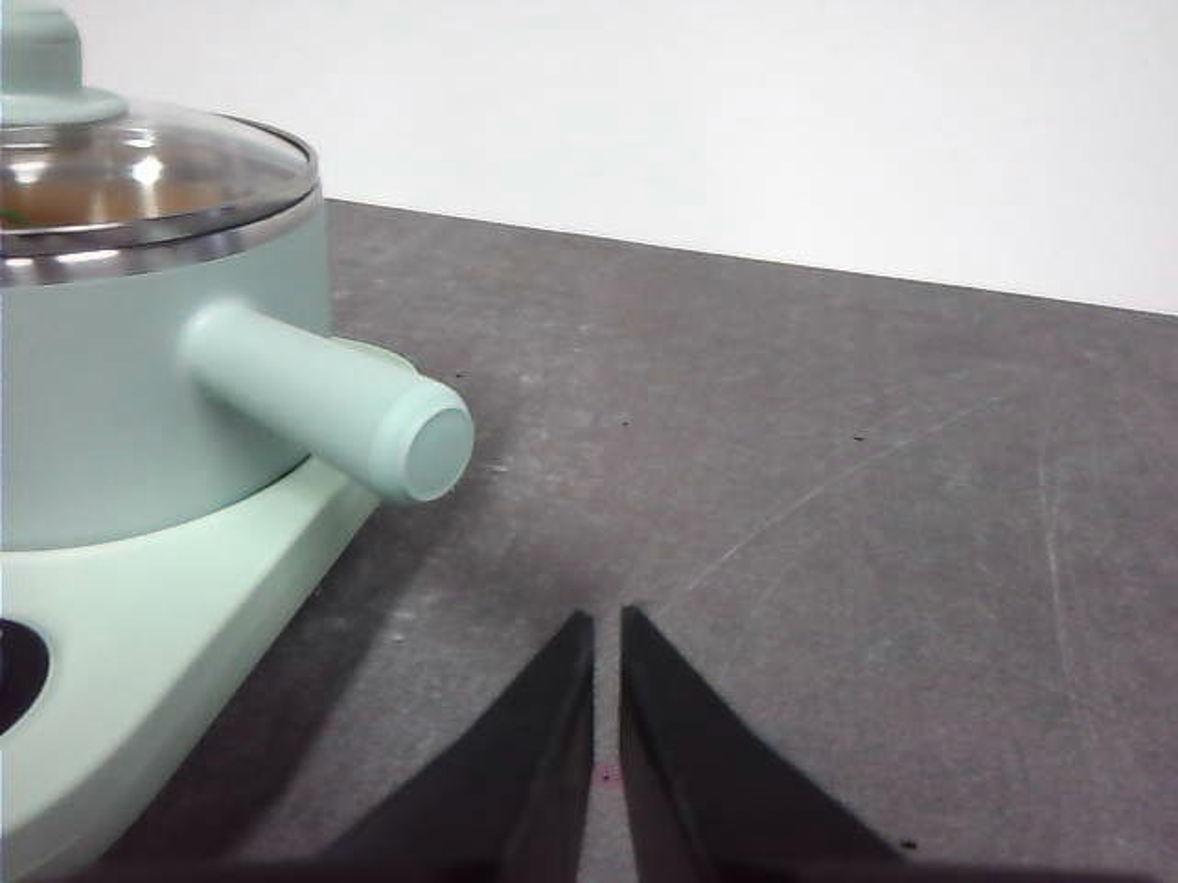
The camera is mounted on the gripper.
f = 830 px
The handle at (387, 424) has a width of 1.1 in.
